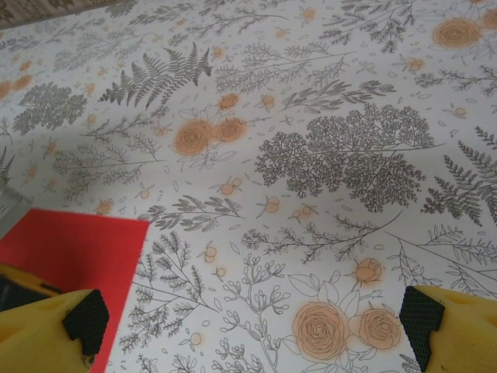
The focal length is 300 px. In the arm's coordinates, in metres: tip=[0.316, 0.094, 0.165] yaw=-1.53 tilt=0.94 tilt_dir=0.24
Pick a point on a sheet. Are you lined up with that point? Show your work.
Sheet: at (70, 249)
Spot straight below the gripper: (307, 324)
Offset right in the image ≈ -0.232 m
Offset up in the image ≈ 0.076 m
Image right, in the arm's axes = (cos(yaw), sin(yaw)) = (cos(-1.53), sin(-1.53)) = (0.041, -0.999)
Image up, in the arm's axes = (-sin(yaw), cos(yaw)) = (0.999, 0.041)
Move = offset right * image right + offset up * image up = -0.232 * (0.041, -0.999) + 0.076 * (0.999, 0.041) = (0.066, 0.235) m
Target = tip + move = (0.316, 0.094) + (0.066, 0.235) = (0.382, 0.329) m
Length of the move = sqrt(0.066^2 + 0.235^2) = 0.244 m
Lined up (within 0.02 m)? 0.244 >= 0.02, so no
